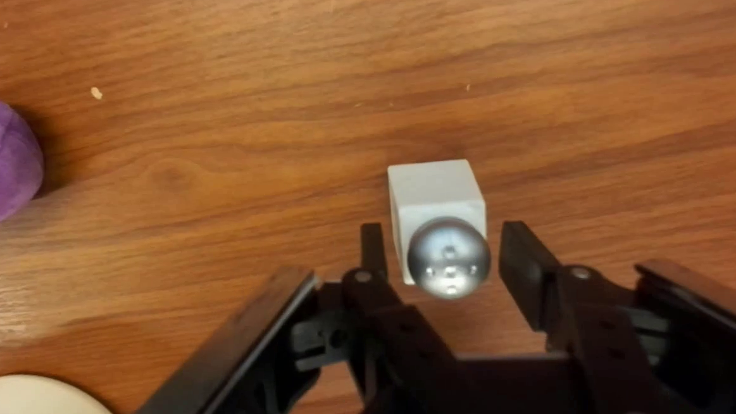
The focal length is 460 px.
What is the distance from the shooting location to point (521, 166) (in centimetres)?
21.5

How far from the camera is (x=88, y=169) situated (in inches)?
9.13

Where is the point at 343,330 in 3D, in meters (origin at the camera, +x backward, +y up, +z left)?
(-0.119, -0.032, 0.006)

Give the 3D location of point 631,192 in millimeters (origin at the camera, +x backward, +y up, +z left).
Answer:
(-214, 7, -121)

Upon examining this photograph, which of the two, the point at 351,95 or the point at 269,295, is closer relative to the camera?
the point at 269,295

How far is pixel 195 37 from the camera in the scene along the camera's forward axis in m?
0.21

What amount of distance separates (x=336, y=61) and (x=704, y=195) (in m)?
0.18

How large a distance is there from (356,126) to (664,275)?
137 millimetres

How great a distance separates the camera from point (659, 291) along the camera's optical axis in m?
0.12

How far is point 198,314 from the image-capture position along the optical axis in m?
0.25

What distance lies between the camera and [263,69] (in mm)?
213

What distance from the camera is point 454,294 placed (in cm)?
16.3

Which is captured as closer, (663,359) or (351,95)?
(663,359)

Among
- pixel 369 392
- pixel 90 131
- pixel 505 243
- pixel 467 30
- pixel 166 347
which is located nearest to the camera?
pixel 369 392

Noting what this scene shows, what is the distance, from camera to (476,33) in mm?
202

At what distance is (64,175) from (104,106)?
1.68 inches

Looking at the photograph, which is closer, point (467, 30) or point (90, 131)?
point (467, 30)

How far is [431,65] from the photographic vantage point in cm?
20.7

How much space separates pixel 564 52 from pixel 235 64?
0.15 meters

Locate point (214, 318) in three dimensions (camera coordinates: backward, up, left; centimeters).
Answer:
(-24.6, -5.9, 8.1)

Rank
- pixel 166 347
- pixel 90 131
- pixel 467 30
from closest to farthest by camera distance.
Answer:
pixel 467 30
pixel 90 131
pixel 166 347

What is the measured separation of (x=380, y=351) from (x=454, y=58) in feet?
0.49

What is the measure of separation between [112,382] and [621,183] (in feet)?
0.94
